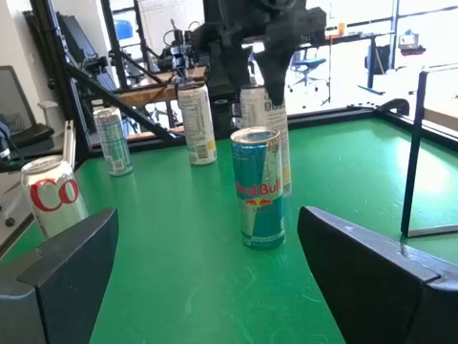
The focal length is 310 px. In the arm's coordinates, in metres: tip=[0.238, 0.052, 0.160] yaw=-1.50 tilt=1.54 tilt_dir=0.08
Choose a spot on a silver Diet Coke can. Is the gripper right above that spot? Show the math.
Silver Diet Coke can: at (49, 182)
Spot straight below the gripper: below the picture
Error right in the picture ≈ -0.190 m
Error up in the picture ≈ 0.248 m
Picture right, in the arm's axes = (cos(yaw), sin(yaw)) = (cos(-1.50), sin(-1.50)) = (0.071, -0.997)
Picture up, in the arm's axes = (-sin(yaw), cos(yaw)) = (0.997, 0.071)
Move = error right × picture right + error up × picture up = -0.190 × (0.071, -0.997) + 0.248 × (0.997, 0.071) = (0.234, 0.207) m
Goal = tip + move = (0.238, 0.052) + (0.234, 0.207) = (0.472, 0.259) m
Distance to move = √(0.234² + 0.207²) = 0.312 m
Lined up (within 0.02 m)? 0.312 ≥ 0.02, so no
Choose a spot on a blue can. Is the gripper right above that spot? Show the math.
Blue can: at (257, 152)
Spot straight below the gripper: below the picture
Error right in the picture ≈ 0.053 m
Error up in the picture ≈ 0.204 m
Picture right, in the arm's axes = (cos(yaw), sin(yaw)) = (cos(-1.50), sin(-1.50)) = (0.071, -0.997)
Picture up, in the arm's axes = (-sin(yaw), cos(yaw)) = (0.997, 0.071)
Move = error right × picture right + error up × picture up = 0.053 × (0.071, -0.997) + 0.204 × (0.997, 0.071) = (0.207, -0.038) m
Goal = tip + move = (0.238, 0.052) + (0.207, -0.038) = (0.445, 0.014) m
Distance to move = √(0.207² + (-0.038)²) = 0.210 m
Lined up (within 0.02 m)? 0.210 ≥ 0.02, so no
